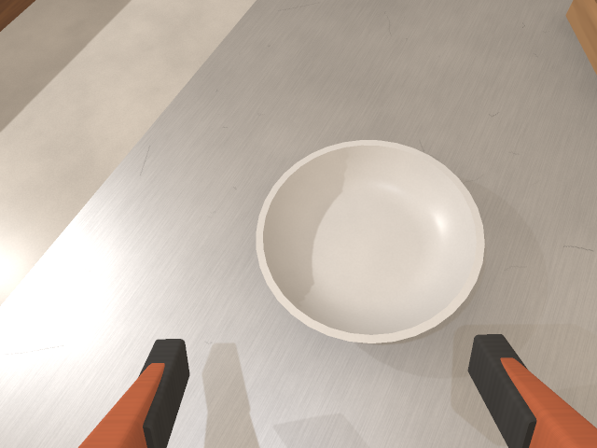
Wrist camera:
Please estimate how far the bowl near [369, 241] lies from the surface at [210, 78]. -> 0.141 m
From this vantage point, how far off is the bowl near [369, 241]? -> 0.178 m
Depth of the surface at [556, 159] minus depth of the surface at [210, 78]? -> -0.054 m
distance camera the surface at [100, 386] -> 0.168 m
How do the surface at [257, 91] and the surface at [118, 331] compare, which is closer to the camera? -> the surface at [118, 331]
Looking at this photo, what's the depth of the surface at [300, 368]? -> 0.162 m
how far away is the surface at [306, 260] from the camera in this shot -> 0.178 m
